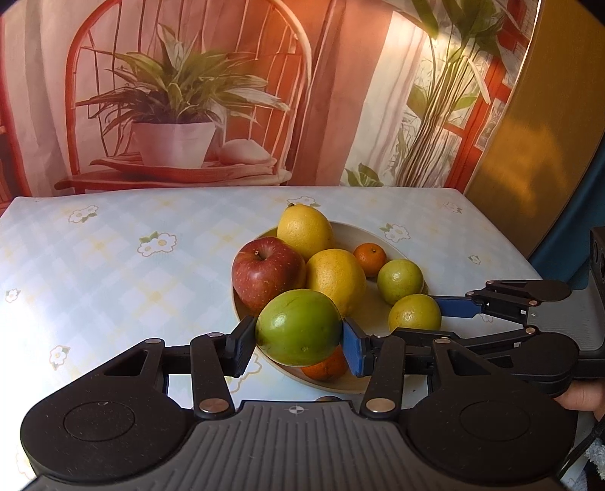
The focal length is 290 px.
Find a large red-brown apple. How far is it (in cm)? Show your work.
Pixel: (267, 268)
Endpoints: (234, 289), (297, 252)
Size in pixels = √((297 − 234)² + (289 − 252)²) = 73 px
Physical size ≈ 5.7 cm
Depth = focal length × physical size ÷ size in pixels = 290 × 5.7 ÷ 73 = 22.6 cm
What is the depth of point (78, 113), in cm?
31.2
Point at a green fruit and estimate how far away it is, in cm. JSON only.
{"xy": [299, 326], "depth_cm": 13.3}
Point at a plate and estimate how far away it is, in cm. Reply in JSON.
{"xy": [373, 311], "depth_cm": 27.0}
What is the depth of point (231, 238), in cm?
31.4
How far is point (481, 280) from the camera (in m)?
0.345
